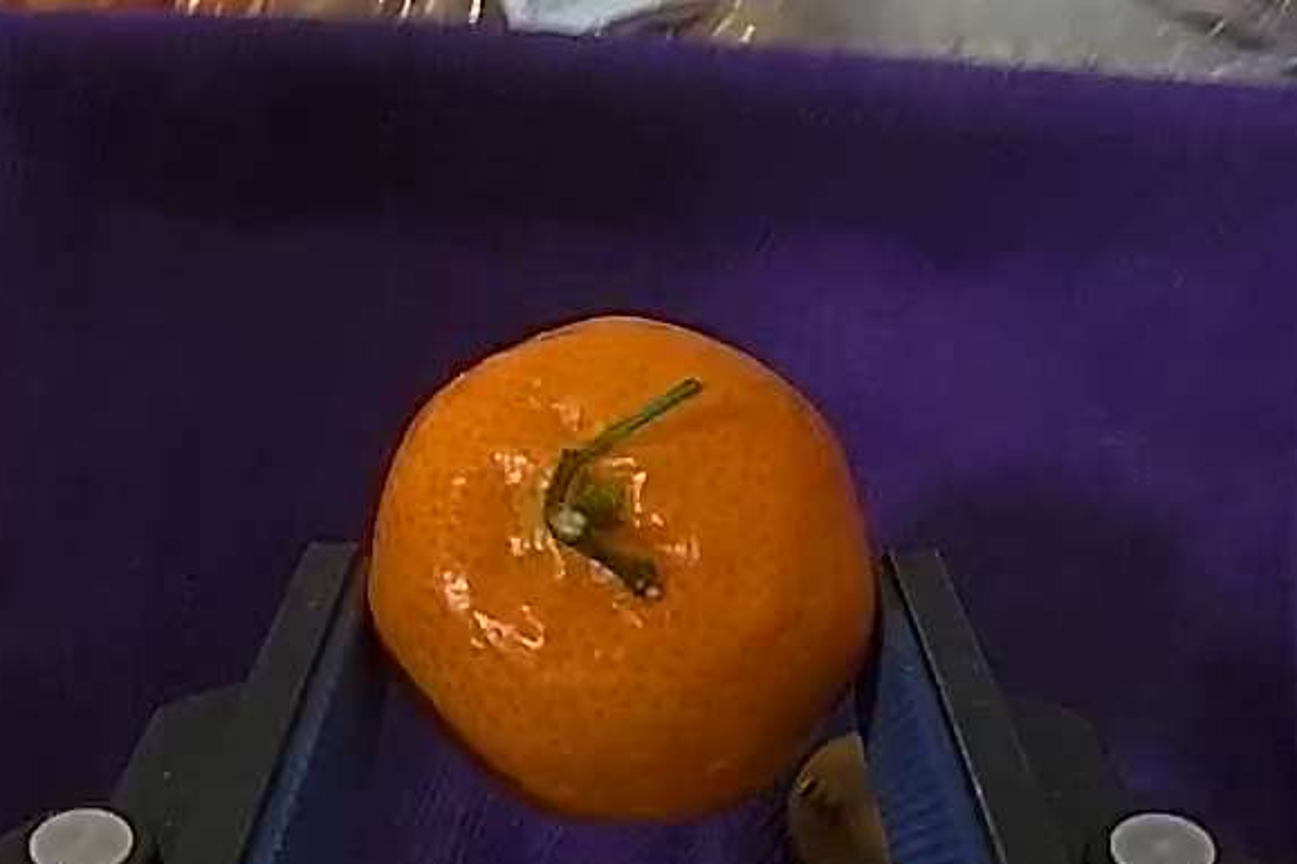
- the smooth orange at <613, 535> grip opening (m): 0.04
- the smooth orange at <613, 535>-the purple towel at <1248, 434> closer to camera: smooth orange
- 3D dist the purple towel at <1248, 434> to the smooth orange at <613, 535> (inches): 5
